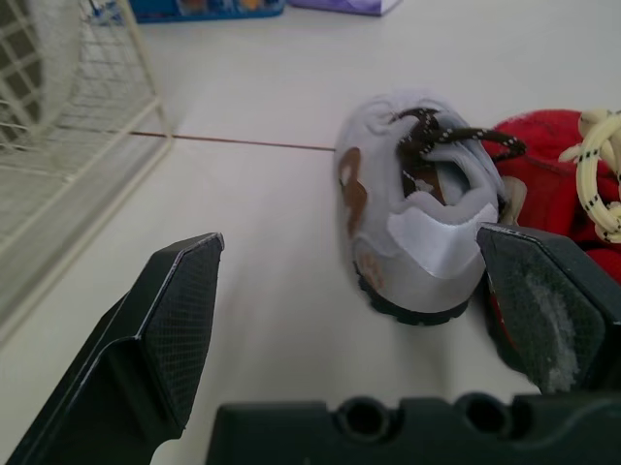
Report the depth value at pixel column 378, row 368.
Approx. 15 centimetres.

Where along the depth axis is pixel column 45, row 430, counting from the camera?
Approx. 5 centimetres.

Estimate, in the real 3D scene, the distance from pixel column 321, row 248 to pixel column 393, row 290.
Approx. 5 centimetres.

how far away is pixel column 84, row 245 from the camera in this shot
Approx. 20 centimetres.

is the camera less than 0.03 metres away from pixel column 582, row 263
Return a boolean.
False

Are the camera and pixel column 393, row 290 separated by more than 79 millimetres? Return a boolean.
True

